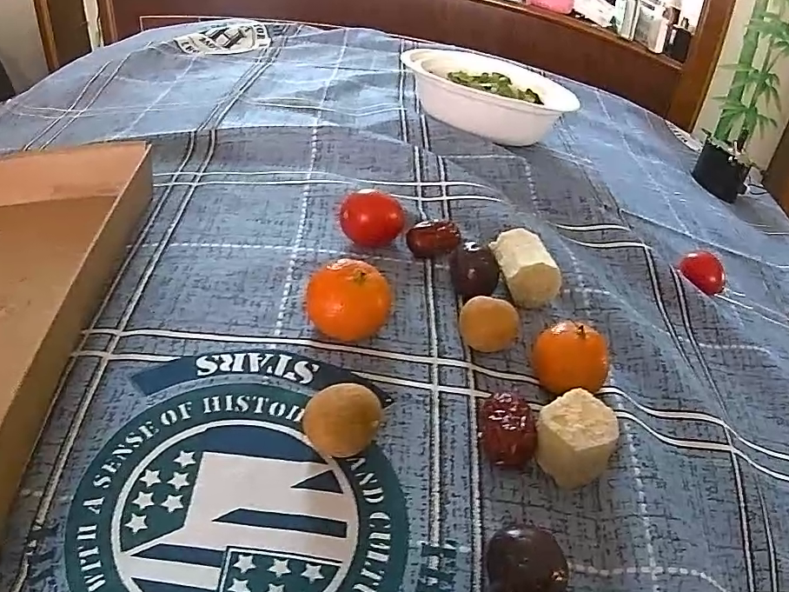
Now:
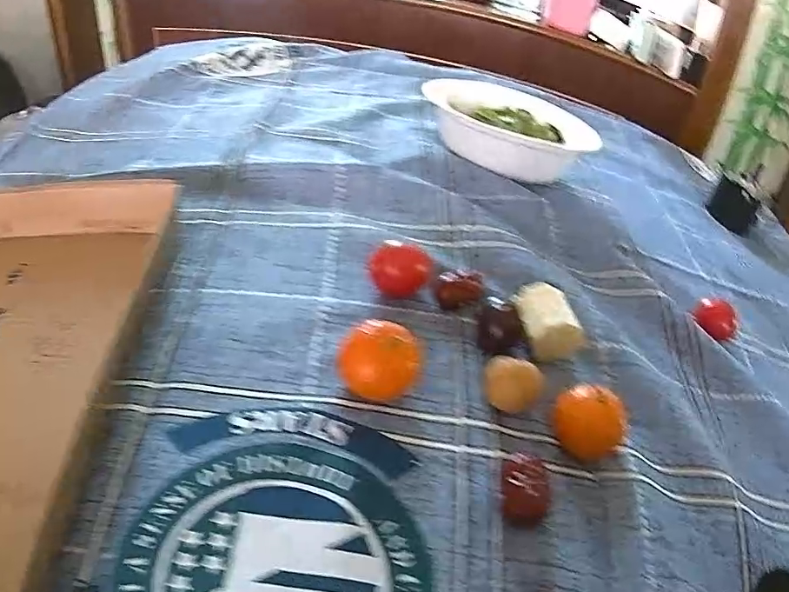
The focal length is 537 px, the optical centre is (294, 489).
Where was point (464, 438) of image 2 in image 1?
[438, 377]
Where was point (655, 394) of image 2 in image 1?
[640, 337]
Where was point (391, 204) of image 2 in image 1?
[366, 163]
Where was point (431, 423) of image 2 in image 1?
[404, 363]
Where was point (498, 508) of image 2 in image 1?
[476, 446]
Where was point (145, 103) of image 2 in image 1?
[124, 81]
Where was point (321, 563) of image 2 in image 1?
[286, 501]
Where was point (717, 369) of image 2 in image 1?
[705, 319]
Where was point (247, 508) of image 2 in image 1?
[209, 447]
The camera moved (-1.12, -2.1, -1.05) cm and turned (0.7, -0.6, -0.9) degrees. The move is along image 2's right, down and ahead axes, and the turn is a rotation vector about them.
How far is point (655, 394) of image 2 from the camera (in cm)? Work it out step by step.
Same point in image 1: (640, 337)
Lens distortion: too large to triangulate
Depth ~ 23.2 cm
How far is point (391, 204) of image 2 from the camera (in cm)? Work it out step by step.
Same point in image 1: (366, 163)
Lens distortion: too large to triangulate
Depth ~ 31.6 cm
